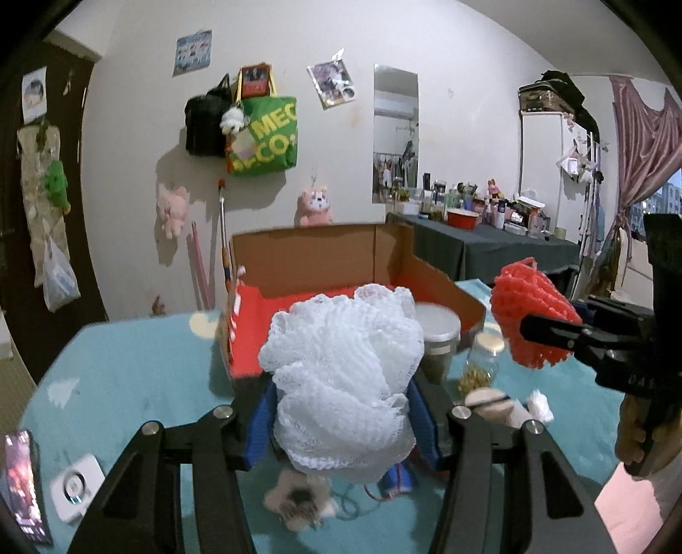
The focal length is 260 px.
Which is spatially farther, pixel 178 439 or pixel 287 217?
pixel 287 217

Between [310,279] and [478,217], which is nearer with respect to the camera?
[310,279]

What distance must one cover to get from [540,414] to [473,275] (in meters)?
0.80

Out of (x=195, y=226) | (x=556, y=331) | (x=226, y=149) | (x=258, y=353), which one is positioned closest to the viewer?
(x=556, y=331)

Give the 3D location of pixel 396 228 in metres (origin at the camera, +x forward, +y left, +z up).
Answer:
(0.523, -0.114, 0.141)

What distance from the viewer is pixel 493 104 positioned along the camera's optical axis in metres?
1.29

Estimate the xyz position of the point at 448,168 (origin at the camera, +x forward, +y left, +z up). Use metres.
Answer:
(1.430, -0.681, 0.816)

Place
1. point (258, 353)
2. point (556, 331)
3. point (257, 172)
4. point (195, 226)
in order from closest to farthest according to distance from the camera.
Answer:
point (556, 331) → point (258, 353) → point (257, 172) → point (195, 226)

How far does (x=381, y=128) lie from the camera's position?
4.028 ft

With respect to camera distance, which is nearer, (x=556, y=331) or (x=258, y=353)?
(x=556, y=331)

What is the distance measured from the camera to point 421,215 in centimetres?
131.0

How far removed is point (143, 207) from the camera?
40.86 inches

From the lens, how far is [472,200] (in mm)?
1228

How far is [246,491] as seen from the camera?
17.2 cm

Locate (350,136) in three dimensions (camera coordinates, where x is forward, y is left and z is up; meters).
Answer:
(1.211, -0.047, 0.850)

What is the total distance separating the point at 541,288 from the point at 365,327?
13.0 cm

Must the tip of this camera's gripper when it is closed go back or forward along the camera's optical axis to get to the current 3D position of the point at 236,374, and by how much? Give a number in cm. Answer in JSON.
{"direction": "forward", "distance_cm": 13.2}

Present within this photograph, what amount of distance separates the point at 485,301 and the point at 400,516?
0.48 meters

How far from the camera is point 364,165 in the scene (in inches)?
51.19

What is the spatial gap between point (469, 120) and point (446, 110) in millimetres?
198

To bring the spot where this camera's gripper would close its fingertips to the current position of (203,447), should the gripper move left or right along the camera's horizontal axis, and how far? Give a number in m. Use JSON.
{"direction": "left", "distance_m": 0.039}

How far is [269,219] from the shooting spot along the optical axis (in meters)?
1.29

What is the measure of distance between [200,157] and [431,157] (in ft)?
4.29

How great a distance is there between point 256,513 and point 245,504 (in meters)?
0.01

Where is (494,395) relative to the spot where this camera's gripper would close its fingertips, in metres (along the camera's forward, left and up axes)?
(0.092, -0.157, -0.067)

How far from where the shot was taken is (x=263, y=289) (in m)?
0.50

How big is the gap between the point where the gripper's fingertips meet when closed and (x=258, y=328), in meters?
0.29
